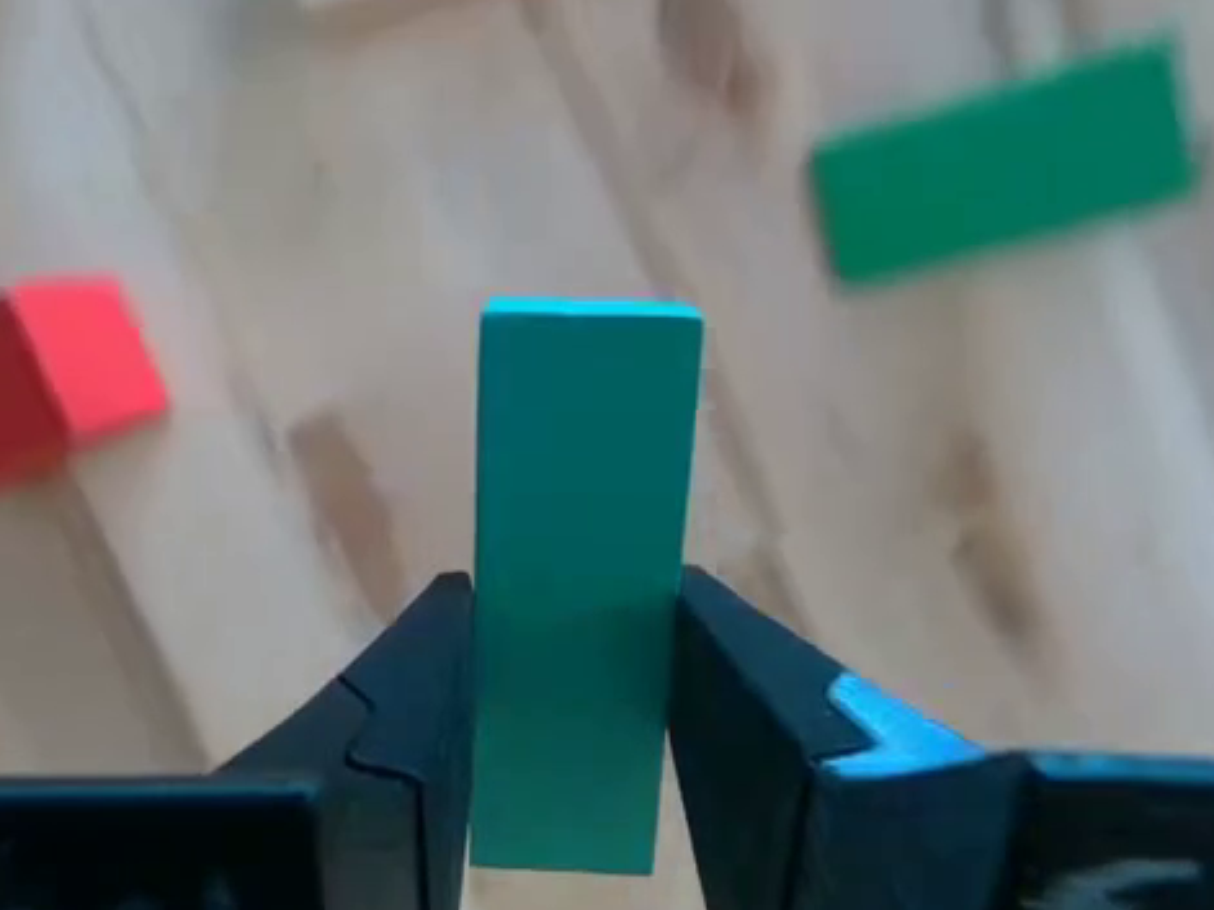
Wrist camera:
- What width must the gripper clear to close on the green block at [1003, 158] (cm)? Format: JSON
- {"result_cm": 2.8}
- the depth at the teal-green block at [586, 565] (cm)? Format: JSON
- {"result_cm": 9.7}
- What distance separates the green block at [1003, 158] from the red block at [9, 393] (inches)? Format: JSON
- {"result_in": 7.5}
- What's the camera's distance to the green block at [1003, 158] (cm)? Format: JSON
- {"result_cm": 15.5}
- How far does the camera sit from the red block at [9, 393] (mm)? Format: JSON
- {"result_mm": 155}
